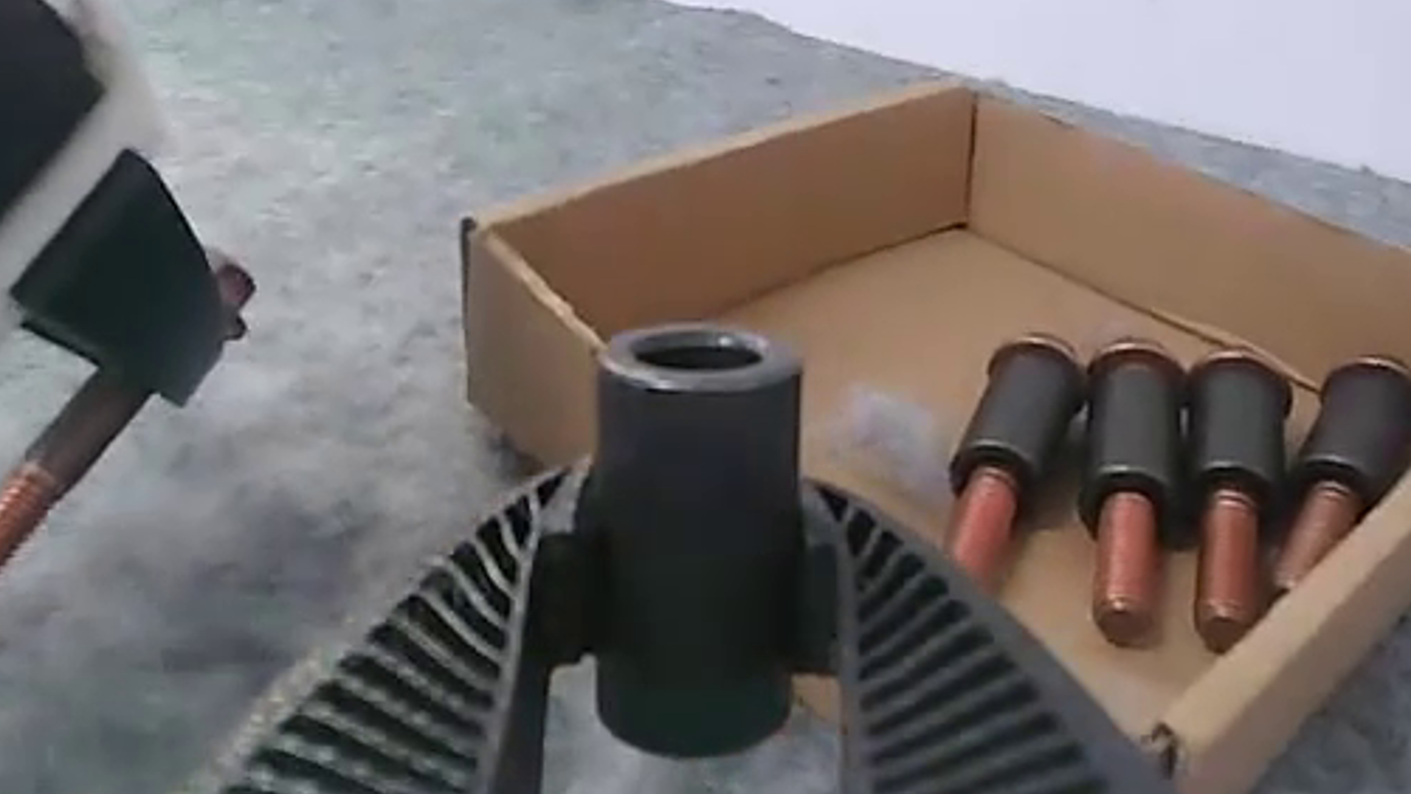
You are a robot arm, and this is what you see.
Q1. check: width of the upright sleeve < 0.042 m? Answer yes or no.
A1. Yes

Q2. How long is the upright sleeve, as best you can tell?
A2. 0.038 m

